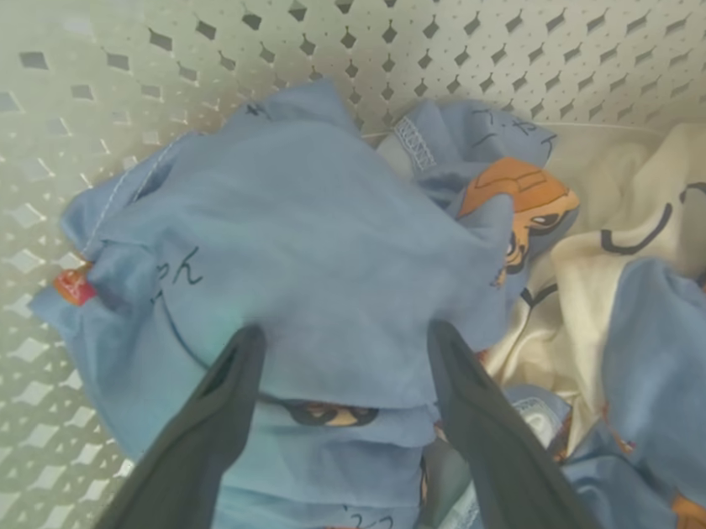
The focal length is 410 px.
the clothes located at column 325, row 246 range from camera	3.8 inches.
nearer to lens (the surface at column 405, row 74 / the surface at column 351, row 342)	The surface at column 351, row 342.
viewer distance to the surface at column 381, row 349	4.1 inches.
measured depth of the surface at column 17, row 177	4.2 inches.
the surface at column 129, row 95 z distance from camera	4.4 inches.
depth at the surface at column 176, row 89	4.6 inches.
